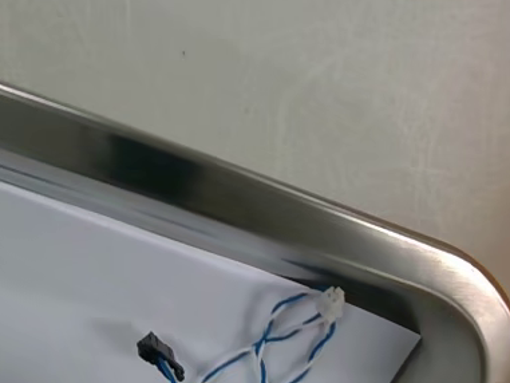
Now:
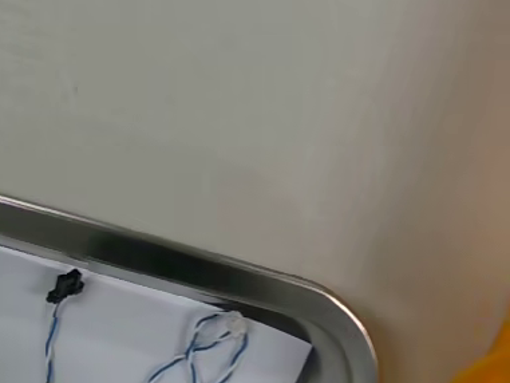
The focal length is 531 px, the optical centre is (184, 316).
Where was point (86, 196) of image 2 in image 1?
[132, 123]
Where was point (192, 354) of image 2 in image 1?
[263, 346]
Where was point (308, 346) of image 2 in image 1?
[416, 337]
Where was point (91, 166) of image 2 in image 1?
[143, 82]
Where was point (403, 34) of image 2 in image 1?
out of view
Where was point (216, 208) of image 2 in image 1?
[306, 150]
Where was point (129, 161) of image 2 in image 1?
[195, 77]
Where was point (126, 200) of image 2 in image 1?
[187, 132]
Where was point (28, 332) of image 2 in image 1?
[40, 311]
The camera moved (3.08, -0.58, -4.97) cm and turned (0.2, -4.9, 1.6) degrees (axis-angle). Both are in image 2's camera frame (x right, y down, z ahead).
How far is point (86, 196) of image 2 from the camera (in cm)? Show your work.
Same point in image 1: (132, 123)
Lens distortion: small
Corrected for the turn = (132, 123) rotated by (-0.2, 4.9, -1.6) degrees = (172, 127)
Disparity in x = 172 - 86 = 86 px
Pixels from centre = 172 - 184 = -12 px
Depth = (focal length * move right - pixels from centre * move ahead) / disparity = (531 * 3.08 - (-12) * (-4.97)) / 86 = (1635.48 - 59.64) / 86 = 1575.84 / 86 = 18.3 cm
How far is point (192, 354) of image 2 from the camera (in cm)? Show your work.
Same point in image 1: (263, 346)
Lens distortion: small
Corrected for the turn = (263, 346) rotated by (-0.2, 4.9, -1.6) degrees = (311, 345)
Disparity in x = 311 - 192 = 119 px
Pixels from centre = 311 - 184 = 127 px
Depth = (focal length * move right - pixels from centre * move ahead) / disparity = (531 * 3.08 - 127 * (-4.97)) / 119 = (1635.48 - (-631.19)) / 119 = 2266.67 / 119 = 19.0 cm
